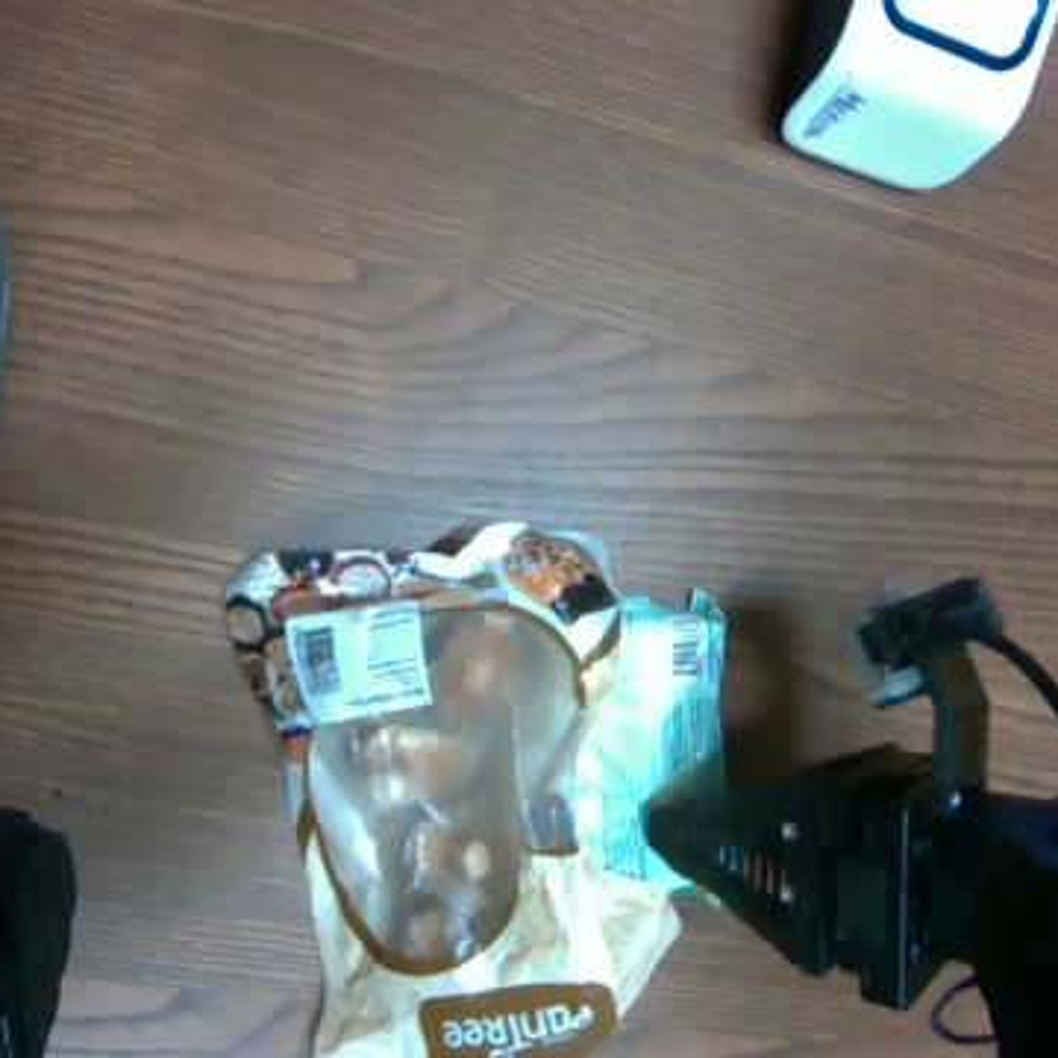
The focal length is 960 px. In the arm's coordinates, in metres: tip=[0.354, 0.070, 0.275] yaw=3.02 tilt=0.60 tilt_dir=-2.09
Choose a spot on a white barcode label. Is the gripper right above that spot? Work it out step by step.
White barcode label: pixel (357, 662)
Spot straight below the gripper: (324, 689)
Offset right in the image ≈ 0.011 m
Offset up in the image ≈ 0.009 m
Image right, in the arm's axes = (cos(yaw), sin(yaw)) = (cos(3.02), sin(3.02)) = (-0.993, 0.121)
Image up, in the arm's axes = (-sin(yaw), cos(yaw)) = (-0.121, -0.993)
Move = offset right × image right + offset up × image up = 0.011 × (-0.993, 0.121) + 0.009 × (-0.121, -0.993) = (-0.012, -0.008) m
Goal = tip + move = (0.354, 0.070) + (-0.012, -0.008) = (0.342, 0.062) m
Length of the move = √((-0.012)² + (-0.008)²) = 0.014 m
Lined up (within 0.02 m)? 0.014 < 0.02, so yes
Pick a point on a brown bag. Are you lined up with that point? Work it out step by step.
Brown bag: pixel (436, 794)
Spot straight below the gripper: (324, 689)
Offset right in the image ≈ 0.047 m
Offset up in the image ≈ -0.043 m
Image right, in the arm's axes = (cos(yaw), sin(yaw)) = (cos(3.02), sin(3.02)) = (-0.993, 0.121)
Image up, in the arm's axes = (-sin(yaw), cos(yaw)) = (-0.121, -0.993)
Move = offset right × image right + offset up × image up = 0.047 × (-0.993, 0.121) + (-0.043) × (-0.121, -0.993) = (-0.041, 0.048) m
Goal = tip + move = (0.354, 0.070) + (-0.041, 0.048) = (0.313, 0.118) m
Length of the move = √((-0.041)² + 0.048²) = 0.063 m
Lined up (within 0.02 m)? 0.063 ≥ 0.02, so no
